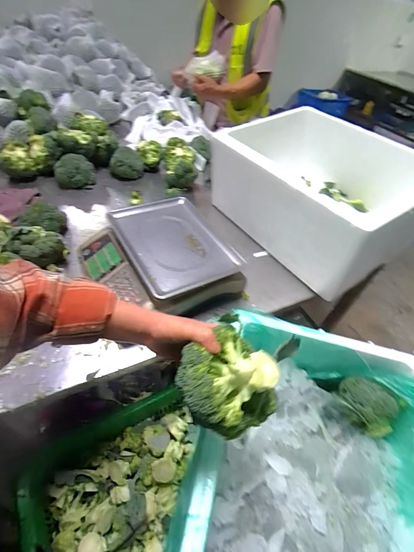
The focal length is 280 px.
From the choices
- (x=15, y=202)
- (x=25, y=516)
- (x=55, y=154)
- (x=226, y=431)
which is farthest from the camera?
(x=55, y=154)

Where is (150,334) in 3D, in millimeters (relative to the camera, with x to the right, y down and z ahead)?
(-77, 81, 389)

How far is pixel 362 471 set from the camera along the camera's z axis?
0.562 m

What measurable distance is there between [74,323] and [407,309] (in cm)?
210.4

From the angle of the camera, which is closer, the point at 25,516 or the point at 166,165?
the point at 25,516

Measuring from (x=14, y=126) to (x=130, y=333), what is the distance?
1037 millimetres

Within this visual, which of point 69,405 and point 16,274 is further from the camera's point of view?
point 69,405

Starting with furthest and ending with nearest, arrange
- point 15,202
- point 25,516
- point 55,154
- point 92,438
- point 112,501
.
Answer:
point 55,154, point 15,202, point 92,438, point 112,501, point 25,516

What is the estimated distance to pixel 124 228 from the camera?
0.735 metres

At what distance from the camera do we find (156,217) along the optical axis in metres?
0.779

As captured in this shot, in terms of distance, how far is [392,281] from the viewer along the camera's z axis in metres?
2.036

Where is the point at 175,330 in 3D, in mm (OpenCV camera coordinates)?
(-42, 73, 379)

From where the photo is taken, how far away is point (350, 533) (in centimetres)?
49.9

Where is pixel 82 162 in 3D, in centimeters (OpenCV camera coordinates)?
(-42.7, -38.7, 96.7)

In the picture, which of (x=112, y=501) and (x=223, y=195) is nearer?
(x=112, y=501)

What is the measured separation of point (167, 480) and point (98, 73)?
1.707m

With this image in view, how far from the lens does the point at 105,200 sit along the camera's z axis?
0.979 m

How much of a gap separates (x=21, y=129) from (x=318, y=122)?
103.0cm

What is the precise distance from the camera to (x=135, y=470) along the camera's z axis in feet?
2.296

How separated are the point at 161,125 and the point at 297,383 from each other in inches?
49.38

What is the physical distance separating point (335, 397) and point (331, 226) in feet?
1.219

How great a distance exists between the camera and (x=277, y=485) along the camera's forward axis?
51.8cm

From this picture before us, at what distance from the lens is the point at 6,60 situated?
1.256 meters
